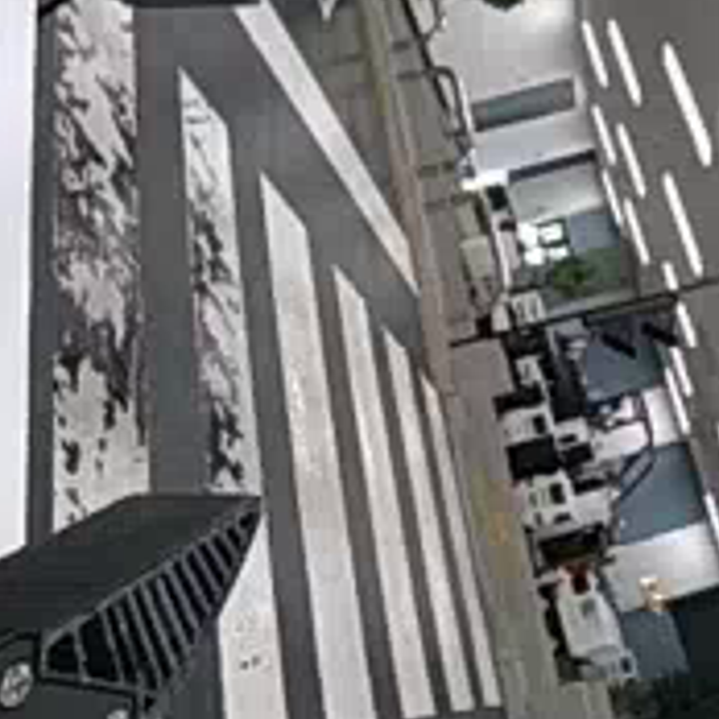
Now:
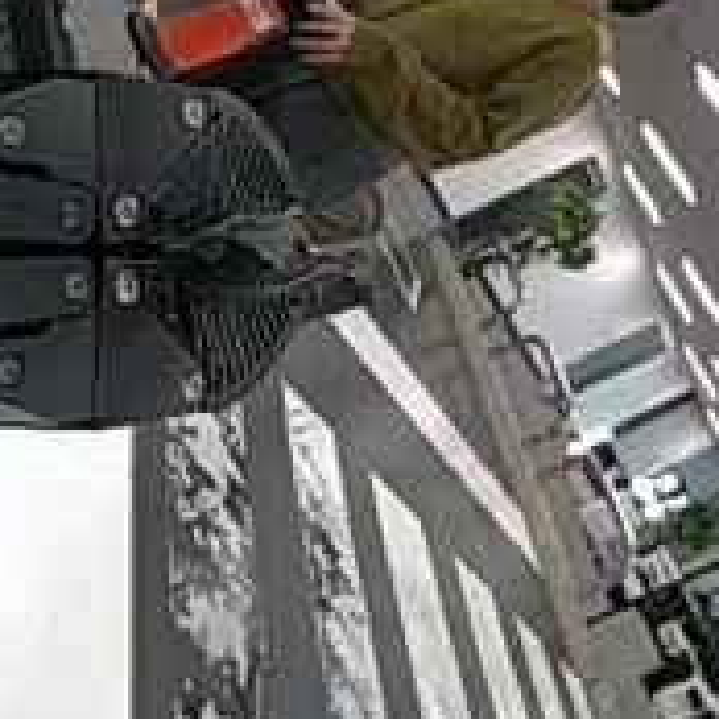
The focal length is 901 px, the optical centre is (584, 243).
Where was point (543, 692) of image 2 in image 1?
[401, 397]
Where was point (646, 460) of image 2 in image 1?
[536, 208]
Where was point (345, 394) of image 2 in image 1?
[243, 92]
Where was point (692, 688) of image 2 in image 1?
[538, 414]
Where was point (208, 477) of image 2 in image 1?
[96, 152]
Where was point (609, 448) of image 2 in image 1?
[502, 190]
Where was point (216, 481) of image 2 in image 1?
[105, 158]
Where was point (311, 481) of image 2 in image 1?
[201, 173]
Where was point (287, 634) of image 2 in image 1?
[164, 309]
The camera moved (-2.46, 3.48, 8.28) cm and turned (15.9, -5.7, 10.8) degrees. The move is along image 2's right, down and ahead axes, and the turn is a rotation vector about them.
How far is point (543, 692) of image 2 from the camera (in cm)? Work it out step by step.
Match in image 1: (401, 397)
Lens distortion: small
With the camera's turn undone = (401, 397) rotated by (-15.9, 5.7, -10.8) degrees = (539, 696)
Disparity in x = 539 - 543 = -4 px, too small to triangulate
Depth by eye ≈ 500.1 cm
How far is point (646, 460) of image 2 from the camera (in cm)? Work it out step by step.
Match in image 1: (536, 208)
Lens distortion: small
With the camera's turn undone = (536, 208) rotated by (-15.9, 5.7, -10.8) degrees = (644, 462)
Disparity in x = 644 - 646 = -2 px, too small to triangulate
Depth by eye ≈ 801.6 cm
